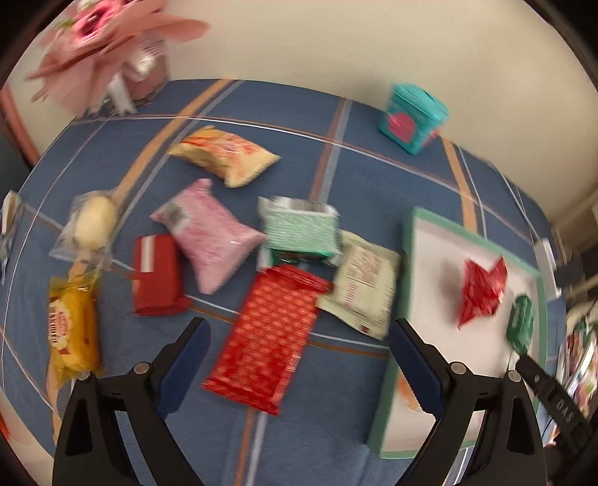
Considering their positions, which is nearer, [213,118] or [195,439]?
[195,439]

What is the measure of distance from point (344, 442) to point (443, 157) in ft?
1.373

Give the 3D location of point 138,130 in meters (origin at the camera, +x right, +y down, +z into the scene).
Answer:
(-0.248, -0.196, 0.251)

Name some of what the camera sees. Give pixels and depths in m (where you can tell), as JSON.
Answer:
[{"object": "small red box", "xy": [157, 278], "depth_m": 0.159}, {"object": "pink bouquet", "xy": [104, 45]}, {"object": "teal box", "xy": [411, 117], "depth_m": 0.240}, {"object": "long red packet", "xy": [267, 338], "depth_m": 0.168}]

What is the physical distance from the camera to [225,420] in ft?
0.474

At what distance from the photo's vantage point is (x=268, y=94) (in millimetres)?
306

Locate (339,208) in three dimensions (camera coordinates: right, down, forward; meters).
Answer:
(0.043, -0.050, 0.230)

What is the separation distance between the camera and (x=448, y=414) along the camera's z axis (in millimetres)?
43

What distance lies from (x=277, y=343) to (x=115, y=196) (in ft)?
0.819

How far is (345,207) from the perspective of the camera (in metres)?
0.231

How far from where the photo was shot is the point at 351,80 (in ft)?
0.980

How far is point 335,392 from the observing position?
16.5 centimetres

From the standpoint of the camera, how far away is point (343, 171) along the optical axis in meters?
0.250

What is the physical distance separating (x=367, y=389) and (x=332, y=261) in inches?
4.63

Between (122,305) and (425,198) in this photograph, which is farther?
(425,198)

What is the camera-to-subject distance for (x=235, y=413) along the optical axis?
149 millimetres

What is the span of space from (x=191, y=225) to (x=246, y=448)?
0.188 metres

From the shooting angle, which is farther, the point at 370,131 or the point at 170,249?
the point at 370,131
